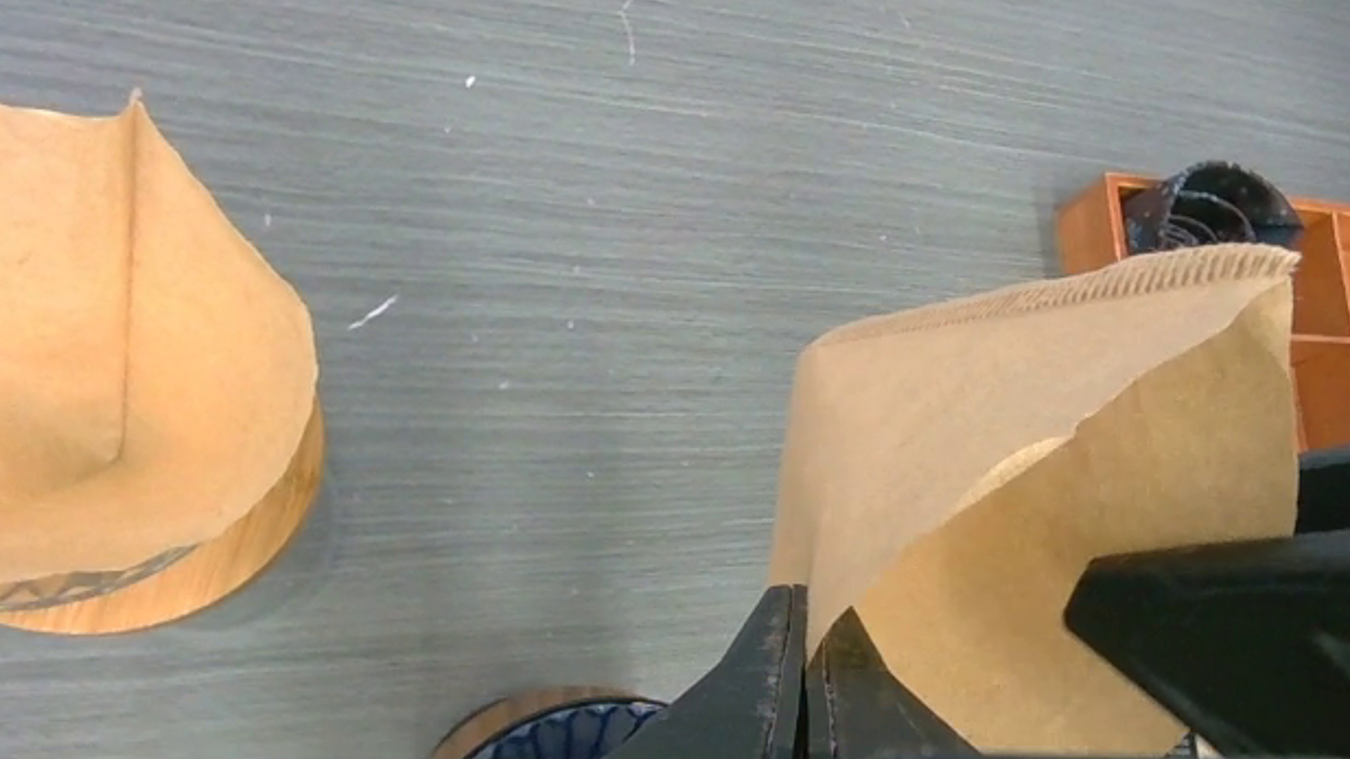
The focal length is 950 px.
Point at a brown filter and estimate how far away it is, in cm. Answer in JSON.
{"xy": [101, 359], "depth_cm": 22.5}
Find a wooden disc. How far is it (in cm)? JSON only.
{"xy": [217, 567], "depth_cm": 24.1}
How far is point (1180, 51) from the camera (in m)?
0.624
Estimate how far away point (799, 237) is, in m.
0.489
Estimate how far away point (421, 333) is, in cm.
41.0
